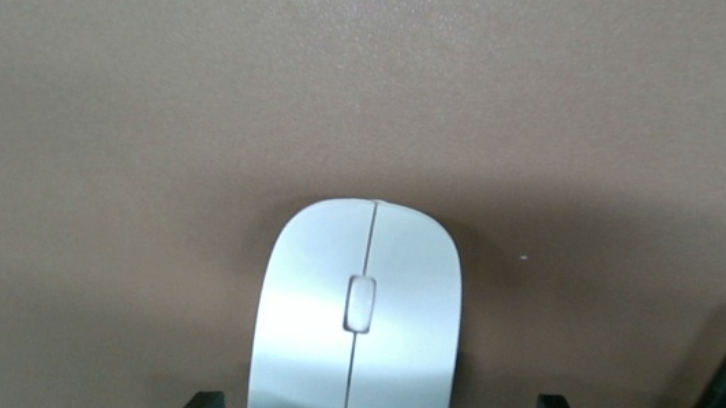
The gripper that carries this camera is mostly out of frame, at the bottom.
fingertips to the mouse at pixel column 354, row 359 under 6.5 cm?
Yes
